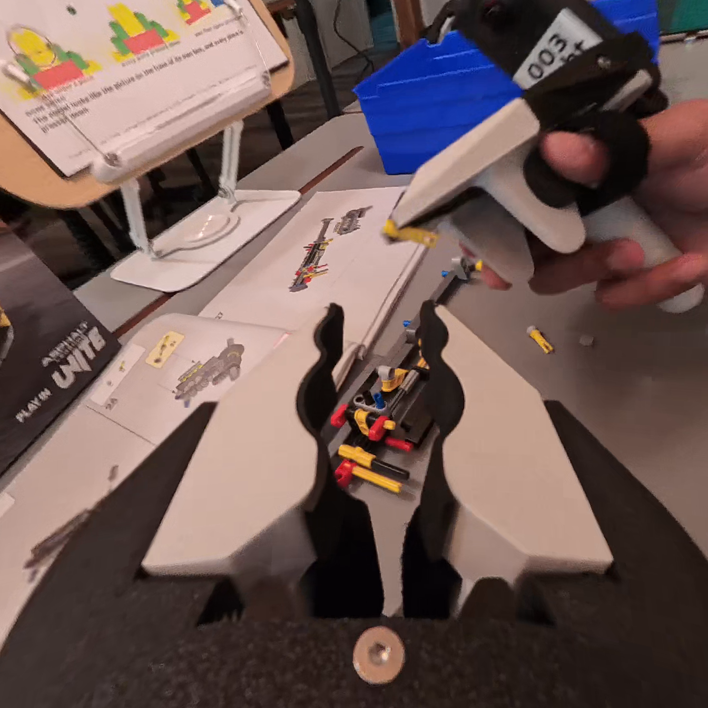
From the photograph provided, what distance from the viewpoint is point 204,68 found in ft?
1.454

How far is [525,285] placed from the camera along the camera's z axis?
1.029 feet

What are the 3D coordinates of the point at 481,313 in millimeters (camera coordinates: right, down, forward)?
(96, -30, 307)

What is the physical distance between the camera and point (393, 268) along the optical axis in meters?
0.378

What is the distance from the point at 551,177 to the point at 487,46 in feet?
0.397

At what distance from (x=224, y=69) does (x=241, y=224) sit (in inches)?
6.44

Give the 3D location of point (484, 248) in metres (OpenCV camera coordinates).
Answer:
(0.059, -0.046, 0.183)

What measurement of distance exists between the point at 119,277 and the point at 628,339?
548 millimetres

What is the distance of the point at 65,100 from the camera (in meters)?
0.375

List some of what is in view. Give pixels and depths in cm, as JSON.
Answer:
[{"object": "tabletop", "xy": [647, 390], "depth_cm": 22.0}, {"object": "tilted wooden stand", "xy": [233, 160], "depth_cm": 55.0}]

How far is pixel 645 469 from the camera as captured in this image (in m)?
0.192

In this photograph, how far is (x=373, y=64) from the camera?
4.368 meters

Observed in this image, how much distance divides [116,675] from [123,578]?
0.52 inches

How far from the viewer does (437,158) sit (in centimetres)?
15.5

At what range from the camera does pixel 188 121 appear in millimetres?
413
